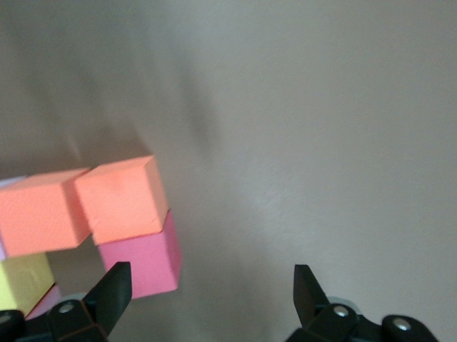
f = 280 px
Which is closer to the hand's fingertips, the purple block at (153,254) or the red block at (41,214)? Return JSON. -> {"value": "purple block"}
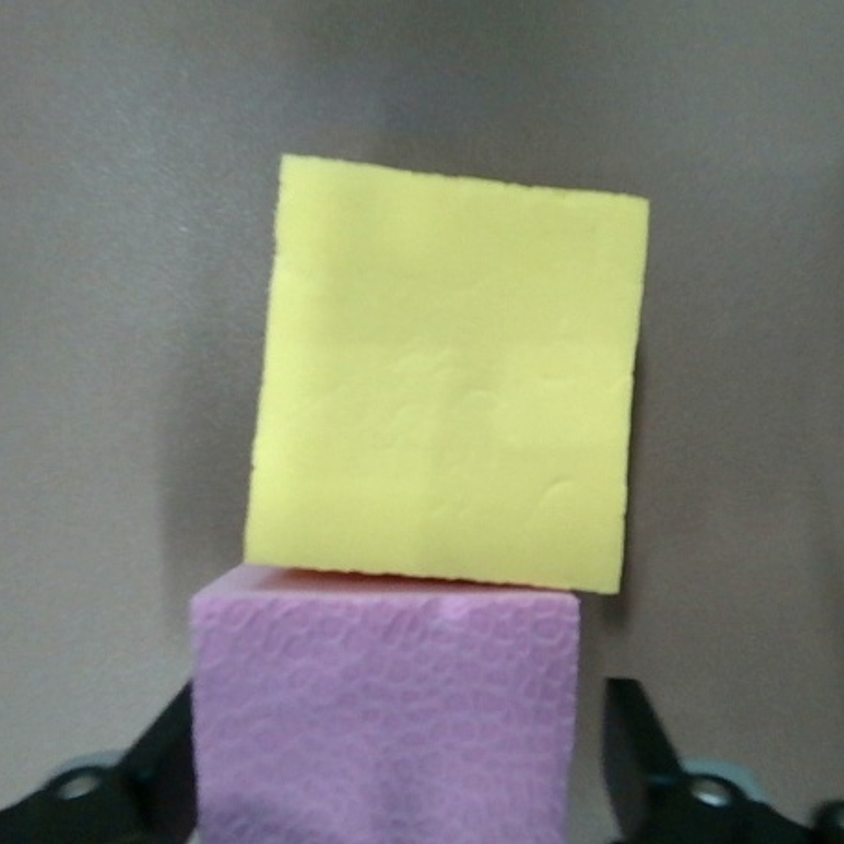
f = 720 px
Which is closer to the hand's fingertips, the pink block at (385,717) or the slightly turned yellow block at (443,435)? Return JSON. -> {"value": "pink block"}
